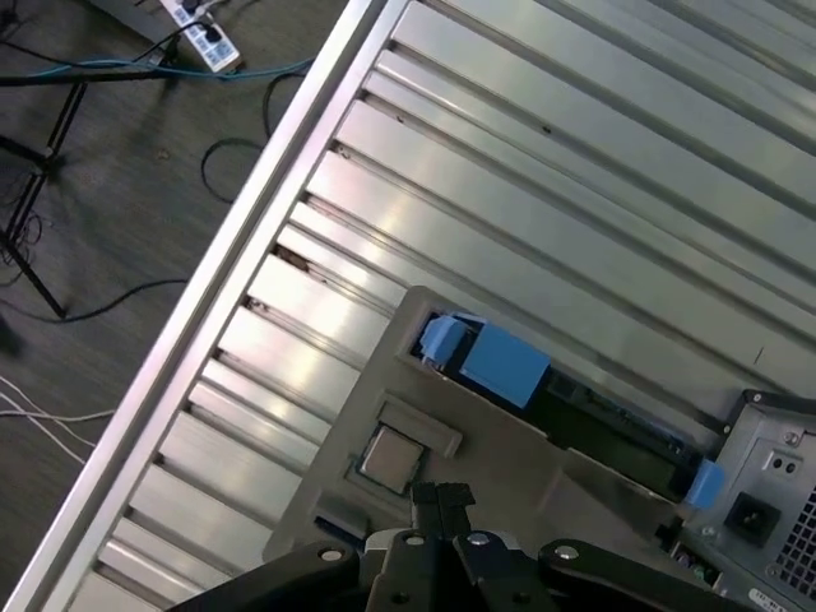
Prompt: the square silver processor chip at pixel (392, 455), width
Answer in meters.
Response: 0.033 meters.

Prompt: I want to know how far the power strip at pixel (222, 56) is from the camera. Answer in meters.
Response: 1.178 meters.

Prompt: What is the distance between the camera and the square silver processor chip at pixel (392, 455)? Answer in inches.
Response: 12.5 inches.

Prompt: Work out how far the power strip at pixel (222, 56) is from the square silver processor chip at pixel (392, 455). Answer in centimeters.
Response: 118.0 centimeters.

